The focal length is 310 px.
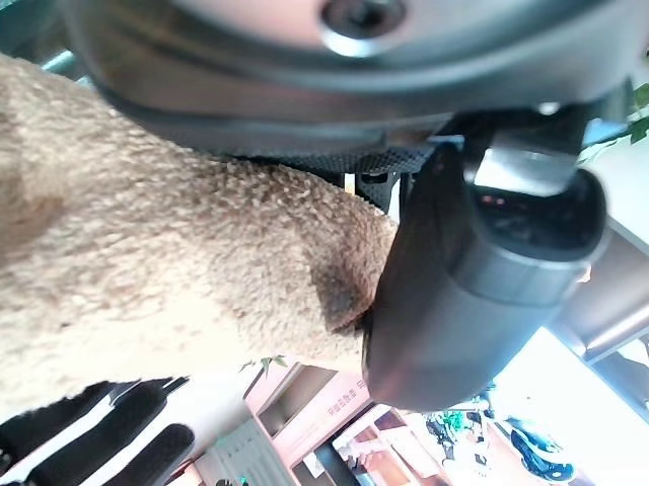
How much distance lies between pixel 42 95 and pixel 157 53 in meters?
0.056

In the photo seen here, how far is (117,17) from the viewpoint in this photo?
0.043 meters

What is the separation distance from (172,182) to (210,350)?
0.146 ft

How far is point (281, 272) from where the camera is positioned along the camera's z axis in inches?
3.06

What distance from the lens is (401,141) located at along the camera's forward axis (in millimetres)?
62

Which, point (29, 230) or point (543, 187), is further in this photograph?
point (29, 230)

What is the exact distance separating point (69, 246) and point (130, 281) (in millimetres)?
19

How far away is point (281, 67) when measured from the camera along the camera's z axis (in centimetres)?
4.9

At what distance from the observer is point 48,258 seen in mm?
71

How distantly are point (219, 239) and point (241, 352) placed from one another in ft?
0.099

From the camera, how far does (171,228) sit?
0.075 metres

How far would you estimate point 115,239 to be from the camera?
2.80 inches

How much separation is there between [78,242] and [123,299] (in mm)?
20

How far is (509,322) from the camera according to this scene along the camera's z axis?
0.206 feet

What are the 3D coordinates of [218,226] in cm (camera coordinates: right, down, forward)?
(-3.1, -0.8, 7.8)

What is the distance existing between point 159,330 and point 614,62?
10.0cm

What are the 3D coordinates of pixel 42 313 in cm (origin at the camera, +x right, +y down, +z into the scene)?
(-6.4, 1.2, 6.5)

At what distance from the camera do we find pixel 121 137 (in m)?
0.076

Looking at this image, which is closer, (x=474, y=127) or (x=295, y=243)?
(x=474, y=127)

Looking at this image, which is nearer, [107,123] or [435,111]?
[435,111]

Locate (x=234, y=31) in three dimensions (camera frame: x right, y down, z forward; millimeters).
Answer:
(-15, -32, 44)
